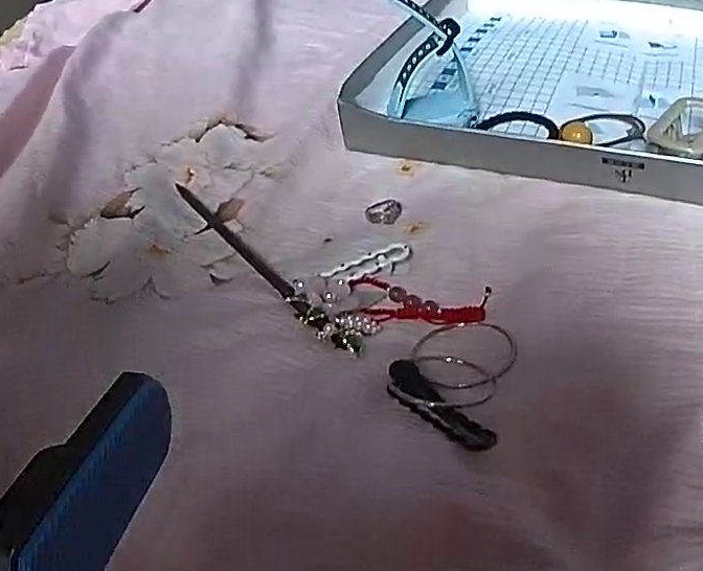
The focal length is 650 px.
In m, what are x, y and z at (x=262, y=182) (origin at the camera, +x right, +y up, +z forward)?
(-0.055, 0.061, 0.385)

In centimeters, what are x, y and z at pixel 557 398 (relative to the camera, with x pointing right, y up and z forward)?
(8.1, -4.7, 24.7)

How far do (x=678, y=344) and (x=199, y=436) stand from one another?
20.3cm

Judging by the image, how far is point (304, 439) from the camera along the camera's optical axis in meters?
0.240

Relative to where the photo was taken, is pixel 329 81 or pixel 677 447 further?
pixel 329 81

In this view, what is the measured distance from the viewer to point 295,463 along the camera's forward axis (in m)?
0.231

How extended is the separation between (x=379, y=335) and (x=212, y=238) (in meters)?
0.122

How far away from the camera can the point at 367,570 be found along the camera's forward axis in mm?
198

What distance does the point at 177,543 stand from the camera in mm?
204

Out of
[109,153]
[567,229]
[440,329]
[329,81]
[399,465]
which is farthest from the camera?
[329,81]

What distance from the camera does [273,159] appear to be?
15.76 inches

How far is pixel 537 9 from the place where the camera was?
0.524 meters

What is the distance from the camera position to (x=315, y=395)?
10.21 inches

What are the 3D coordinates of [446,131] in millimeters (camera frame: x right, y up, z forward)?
(56, 91, 372)

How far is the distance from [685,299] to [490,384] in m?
0.105

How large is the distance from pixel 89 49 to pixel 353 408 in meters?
0.455

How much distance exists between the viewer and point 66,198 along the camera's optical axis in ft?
1.264

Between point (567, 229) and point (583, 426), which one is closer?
point (583, 426)

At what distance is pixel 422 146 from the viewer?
389mm

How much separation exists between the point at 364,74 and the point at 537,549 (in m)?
0.342

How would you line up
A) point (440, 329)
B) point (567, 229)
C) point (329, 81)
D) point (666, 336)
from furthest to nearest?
point (329, 81) > point (567, 229) > point (440, 329) > point (666, 336)

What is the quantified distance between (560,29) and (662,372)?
0.361m

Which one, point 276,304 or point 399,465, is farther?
point 276,304
